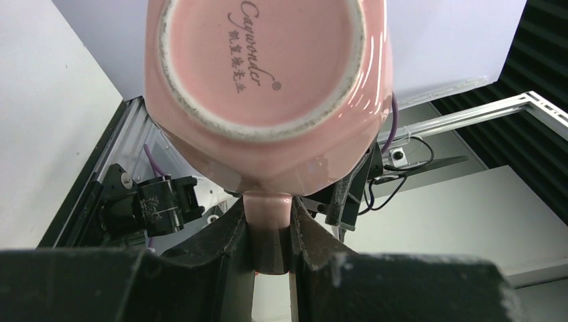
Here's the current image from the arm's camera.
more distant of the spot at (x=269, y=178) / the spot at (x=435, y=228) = The spot at (x=435, y=228).
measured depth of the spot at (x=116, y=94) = 0.57 m.
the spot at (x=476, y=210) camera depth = 2.33 m.
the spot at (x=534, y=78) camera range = 2.08 m.
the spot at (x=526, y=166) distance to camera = 2.43 m.
